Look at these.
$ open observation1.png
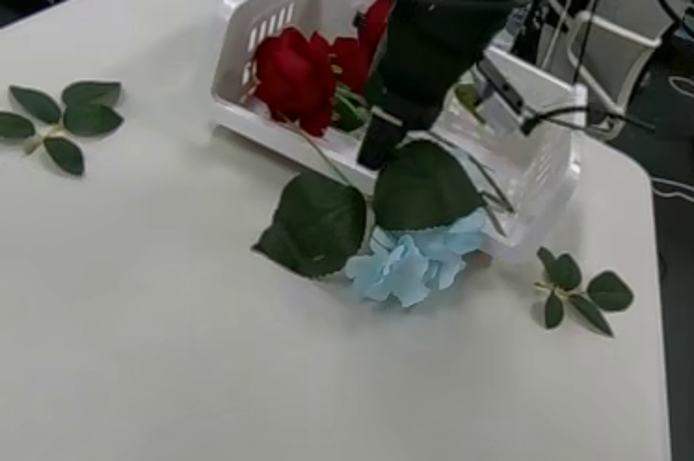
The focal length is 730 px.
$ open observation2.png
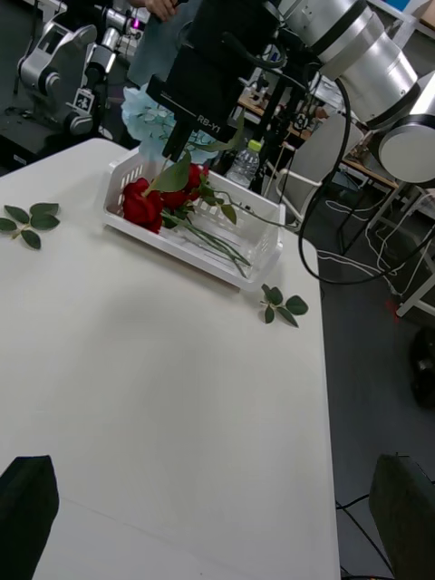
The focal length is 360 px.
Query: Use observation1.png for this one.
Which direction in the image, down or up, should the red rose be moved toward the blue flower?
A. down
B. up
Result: A.
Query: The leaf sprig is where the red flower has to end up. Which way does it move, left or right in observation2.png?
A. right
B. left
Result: A.
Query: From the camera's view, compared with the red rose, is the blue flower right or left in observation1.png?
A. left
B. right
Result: B.
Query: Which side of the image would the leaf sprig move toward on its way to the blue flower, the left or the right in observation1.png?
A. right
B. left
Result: B.
